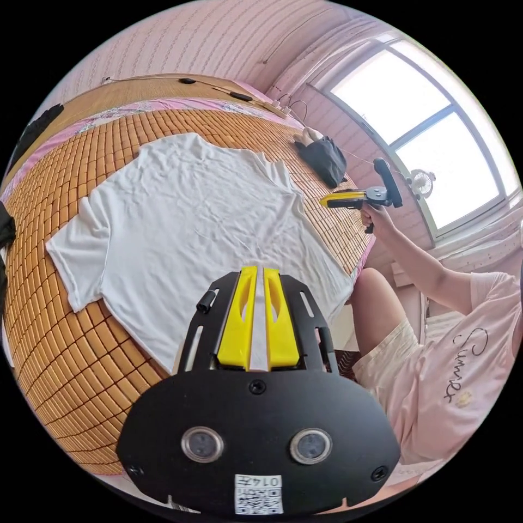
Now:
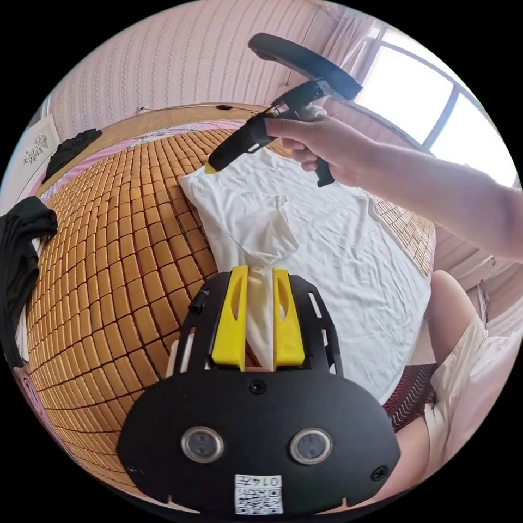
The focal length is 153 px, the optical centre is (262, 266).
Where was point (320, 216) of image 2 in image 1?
[231, 215]
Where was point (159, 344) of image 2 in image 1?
[92, 330]
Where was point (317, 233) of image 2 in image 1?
[221, 234]
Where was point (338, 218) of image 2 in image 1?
[251, 217]
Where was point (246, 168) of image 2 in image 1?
[172, 161]
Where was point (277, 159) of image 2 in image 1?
[209, 150]
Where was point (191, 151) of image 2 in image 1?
[128, 140]
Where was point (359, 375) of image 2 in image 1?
hidden
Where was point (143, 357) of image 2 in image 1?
[84, 340]
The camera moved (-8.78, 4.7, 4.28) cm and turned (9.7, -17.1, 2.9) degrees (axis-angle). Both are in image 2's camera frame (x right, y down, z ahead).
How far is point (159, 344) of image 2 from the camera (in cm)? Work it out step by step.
In image 1: (92, 330)
Lens distortion: too large to triangulate
Depth by eye ≈ 13.2 cm
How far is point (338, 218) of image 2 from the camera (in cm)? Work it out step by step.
In image 1: (251, 217)
Lens distortion: too large to triangulate
Depth by eye ≈ 29.6 cm
